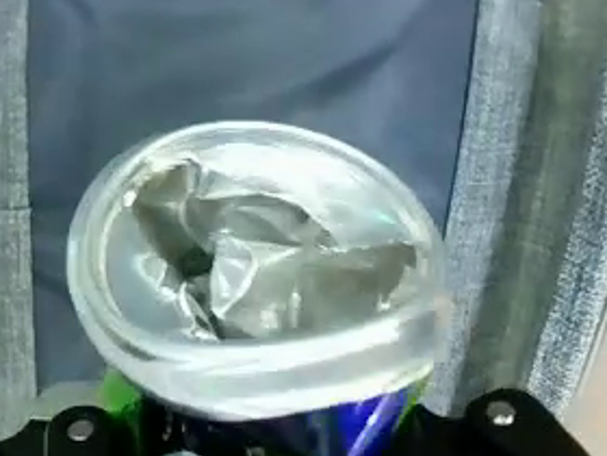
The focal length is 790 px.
Input: What's the distance to the spot at pixel (202, 170) from the camera position? Use a full sentence.
Output: In this image, the depth of the spot at pixel (202, 170) is roughly 12.5 cm.
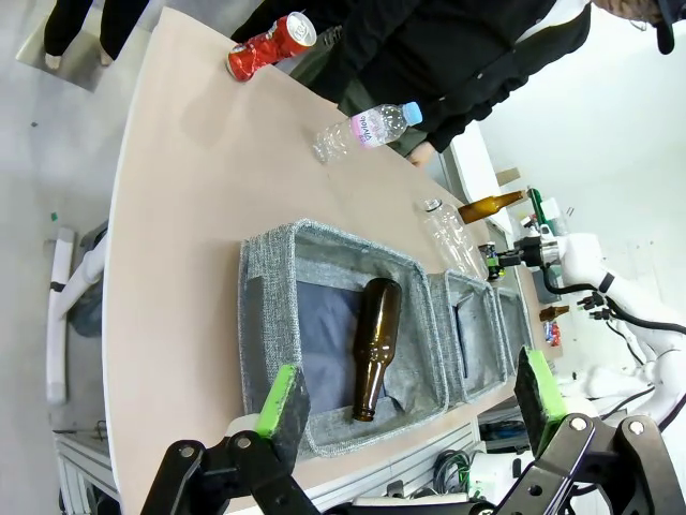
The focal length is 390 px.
Input: What's the distance to the spot at pixel (650, 69) from the camera position? Use a full sentence.
Output: In this image, the depth of the spot at pixel (650, 69) is roughly 203.6 cm.
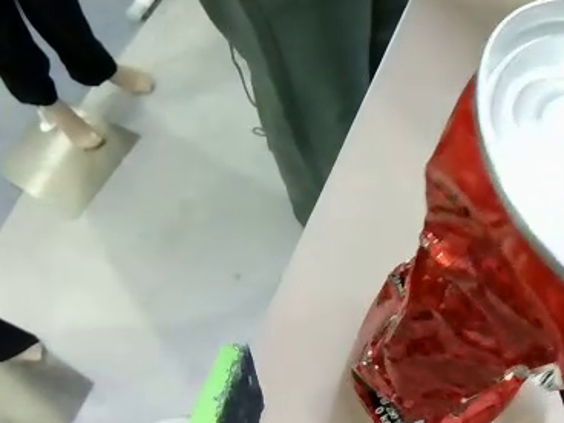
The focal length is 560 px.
Input: What's the distance to the spot at pixel (509, 272) from the camera position? Use a full sentence.
Output: In this image, the depth of the spot at pixel (509, 272) is roughly 6.0 cm.
